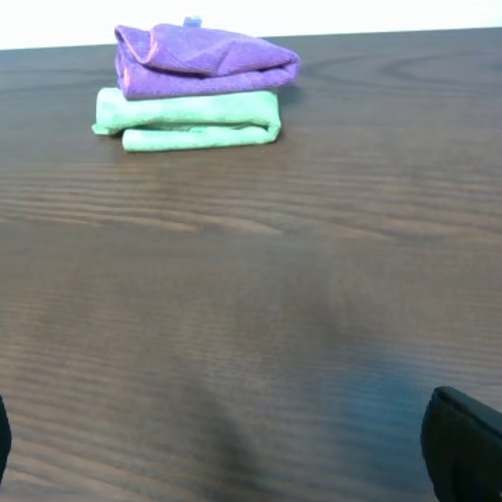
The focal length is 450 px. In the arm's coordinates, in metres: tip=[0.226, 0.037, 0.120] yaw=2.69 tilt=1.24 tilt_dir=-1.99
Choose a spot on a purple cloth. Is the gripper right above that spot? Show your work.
Purple cloth: pixel (177, 60)
Going straight down, the gripper lands: below the image
Gap right in the image ≈ -0.029 m
Gap up in the image ≈ 0.325 m
Image right, in the arm's axes = (cos(yaw), sin(yaw)) = (cos(2.69), sin(2.69)) = (-0.900, 0.436)
Image up, in the arm's axes = (-sin(yaw), cos(yaw)) = (-0.436, -0.900)
Move = gap right × image right + gap up × image up = -0.029 × (-0.900, 0.436) + 0.325 × (-0.436, -0.900) = (-0.116, -0.305) m
Target = tip + move = (0.226, 0.037) + (-0.116, -0.305) = (0.110, -0.268) m
Distance to move = √((-0.116)² + (-0.305)²) = 0.326 m
Lined up (within 0.02 m)? 0.326 ≥ 0.02, so no
